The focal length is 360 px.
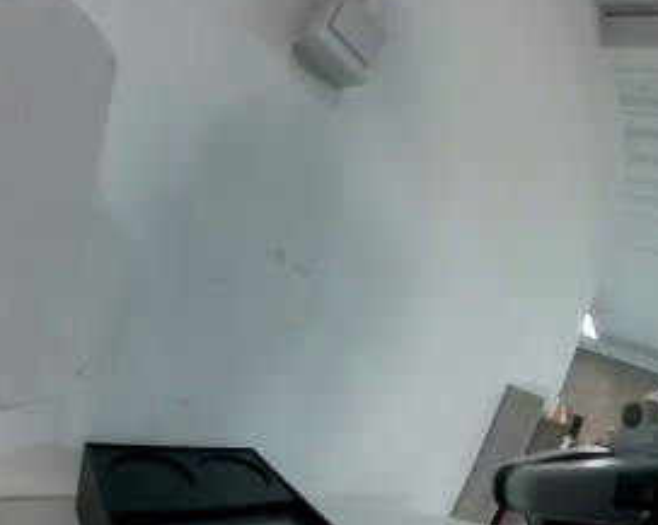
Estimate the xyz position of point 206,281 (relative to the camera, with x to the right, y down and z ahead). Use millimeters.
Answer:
(-131, 17, 386)

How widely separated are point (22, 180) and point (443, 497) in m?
1.16

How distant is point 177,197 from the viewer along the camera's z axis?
0.36m

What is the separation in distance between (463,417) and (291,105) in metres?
0.83

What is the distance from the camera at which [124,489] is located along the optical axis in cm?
24.2

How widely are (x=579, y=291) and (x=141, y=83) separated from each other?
180.4 cm

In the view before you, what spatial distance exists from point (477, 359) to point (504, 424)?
0.33 meters

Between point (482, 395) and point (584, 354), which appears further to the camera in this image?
point (584, 354)

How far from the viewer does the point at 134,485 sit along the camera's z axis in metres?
0.26

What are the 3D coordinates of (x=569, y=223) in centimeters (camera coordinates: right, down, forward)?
(86.2, -18.2, 121.6)

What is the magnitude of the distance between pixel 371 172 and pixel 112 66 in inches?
15.22

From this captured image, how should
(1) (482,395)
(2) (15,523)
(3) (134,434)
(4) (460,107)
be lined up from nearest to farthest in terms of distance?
(2) (15,523), (3) (134,434), (4) (460,107), (1) (482,395)

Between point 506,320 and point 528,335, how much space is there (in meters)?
0.24

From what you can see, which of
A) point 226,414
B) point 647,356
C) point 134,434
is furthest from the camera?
point 647,356

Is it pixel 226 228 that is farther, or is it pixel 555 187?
pixel 555 187

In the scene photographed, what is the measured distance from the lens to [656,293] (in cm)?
305.1

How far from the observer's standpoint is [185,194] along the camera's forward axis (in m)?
0.36

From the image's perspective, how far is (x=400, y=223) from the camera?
1.903 feet

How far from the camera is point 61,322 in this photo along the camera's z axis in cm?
15.2

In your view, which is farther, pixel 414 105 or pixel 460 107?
pixel 460 107

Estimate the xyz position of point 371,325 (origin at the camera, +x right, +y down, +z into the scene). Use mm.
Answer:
(67, 97, 568)

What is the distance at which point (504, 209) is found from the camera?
82.1cm

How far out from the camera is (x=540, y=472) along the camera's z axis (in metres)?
0.15
